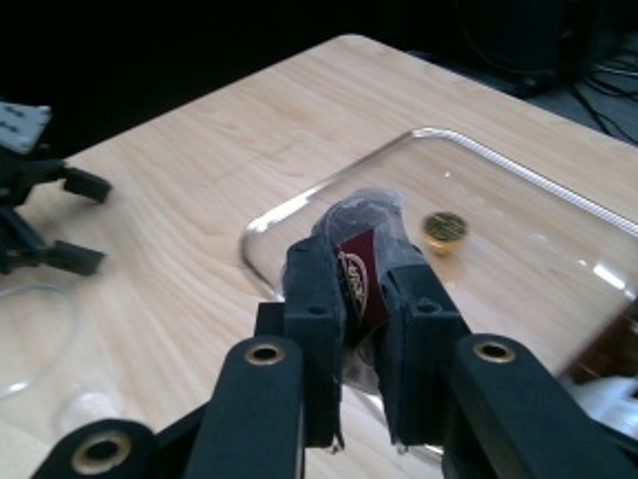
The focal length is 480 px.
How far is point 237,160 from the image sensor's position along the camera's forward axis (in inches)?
18.98

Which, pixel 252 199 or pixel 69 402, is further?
pixel 252 199

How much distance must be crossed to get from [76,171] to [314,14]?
1180 mm

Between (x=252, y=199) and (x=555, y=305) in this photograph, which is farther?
(x=252, y=199)

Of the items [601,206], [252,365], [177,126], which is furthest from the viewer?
[177,126]

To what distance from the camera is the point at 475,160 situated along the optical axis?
449 millimetres

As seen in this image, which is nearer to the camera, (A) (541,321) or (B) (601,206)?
(A) (541,321)

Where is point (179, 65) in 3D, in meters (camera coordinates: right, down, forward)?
(-0.329, -0.413, 1.127)

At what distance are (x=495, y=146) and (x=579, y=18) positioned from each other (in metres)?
1.396

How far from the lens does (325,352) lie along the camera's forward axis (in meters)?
0.077

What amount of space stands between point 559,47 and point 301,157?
1434 mm

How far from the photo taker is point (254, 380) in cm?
6.4

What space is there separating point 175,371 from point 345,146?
27.3 cm

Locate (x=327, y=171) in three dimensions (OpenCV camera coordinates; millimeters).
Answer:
(8, -65, 458)

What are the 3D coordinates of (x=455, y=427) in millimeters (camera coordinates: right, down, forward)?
(21, 29, 73)

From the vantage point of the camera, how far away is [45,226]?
1.429 ft

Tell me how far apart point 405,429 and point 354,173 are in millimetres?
382

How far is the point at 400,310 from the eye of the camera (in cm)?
8.1

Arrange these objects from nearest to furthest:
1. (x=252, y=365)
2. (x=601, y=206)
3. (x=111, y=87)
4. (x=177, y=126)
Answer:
(x=252, y=365) → (x=601, y=206) → (x=177, y=126) → (x=111, y=87)

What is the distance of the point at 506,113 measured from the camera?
0.498 metres

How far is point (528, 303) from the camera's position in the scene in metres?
0.336

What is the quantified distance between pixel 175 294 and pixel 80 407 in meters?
0.100

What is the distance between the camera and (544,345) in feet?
1.026
